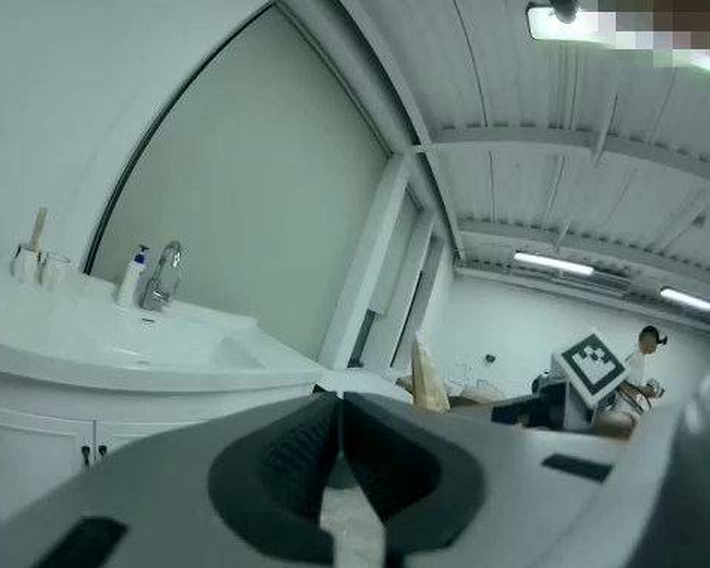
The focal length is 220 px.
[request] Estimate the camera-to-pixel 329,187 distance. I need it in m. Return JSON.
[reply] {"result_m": 1.49}
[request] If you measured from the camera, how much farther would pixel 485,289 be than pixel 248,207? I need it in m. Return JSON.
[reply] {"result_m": 3.19}
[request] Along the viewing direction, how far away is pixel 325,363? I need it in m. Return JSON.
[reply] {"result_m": 1.74}
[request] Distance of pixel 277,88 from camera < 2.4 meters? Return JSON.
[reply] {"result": true}
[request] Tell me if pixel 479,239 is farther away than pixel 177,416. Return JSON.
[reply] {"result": true}
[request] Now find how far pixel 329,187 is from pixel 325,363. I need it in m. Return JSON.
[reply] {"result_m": 1.35}
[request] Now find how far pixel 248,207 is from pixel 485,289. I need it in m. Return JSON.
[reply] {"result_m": 4.52}
